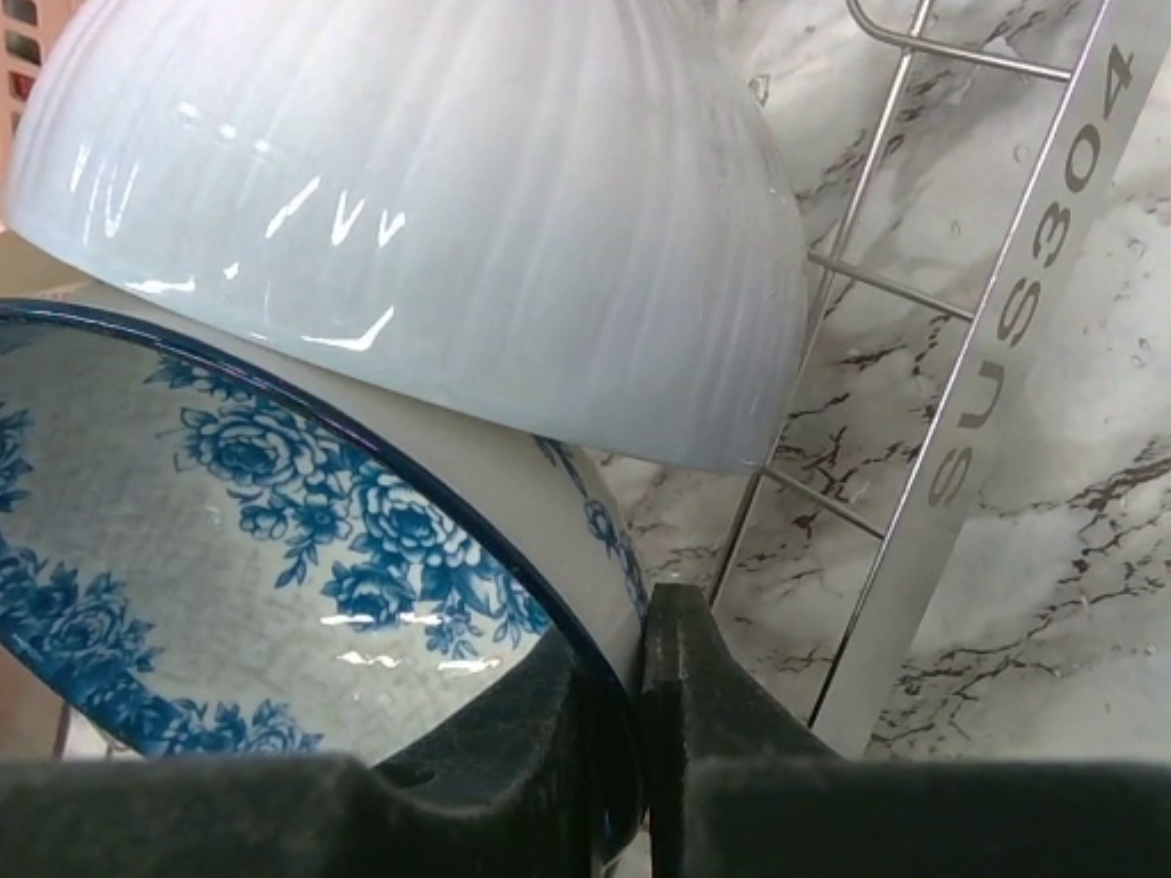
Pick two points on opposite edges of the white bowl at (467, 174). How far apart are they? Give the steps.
Physical size ≈ 9.2 cm
Edges: (53, 54), (799, 231)
Apparent size = sqrt((799 - 53)^2 + (231 - 54)^2) = 767 px
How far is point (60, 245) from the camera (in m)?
0.095
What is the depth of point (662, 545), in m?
0.235
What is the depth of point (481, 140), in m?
0.094
